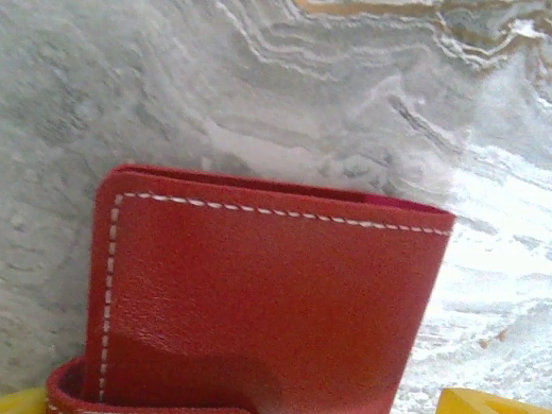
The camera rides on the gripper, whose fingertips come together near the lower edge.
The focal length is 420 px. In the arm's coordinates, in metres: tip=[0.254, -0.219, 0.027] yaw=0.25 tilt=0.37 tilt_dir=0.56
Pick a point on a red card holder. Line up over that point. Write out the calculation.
Red card holder: pixel (256, 308)
Where the gripper would land: (252, 412)
Offset right in the image ≈ -0.001 m
Offset up in the image ≈ 0.028 m
Image right, in the arm's axes = (cos(yaw), sin(yaw)) = (cos(0.25), sin(0.25)) = (0.969, 0.247)
Image up, in the arm's axes = (-sin(yaw), cos(yaw)) = (-0.247, 0.969)
Move = offset right × image right + offset up × image up = -0.001 × (0.969, 0.247) + 0.028 × (-0.247, 0.969) = (-0.008, 0.027) m
New position = tip + move = (0.254, -0.219) + (-0.008, 0.027) = (0.246, -0.192) m
Distance to move = √((-0.008)² + 0.027²) = 0.028 m
Already lined up (within 0.02 m)? 0.028 ≥ 0.02, so no
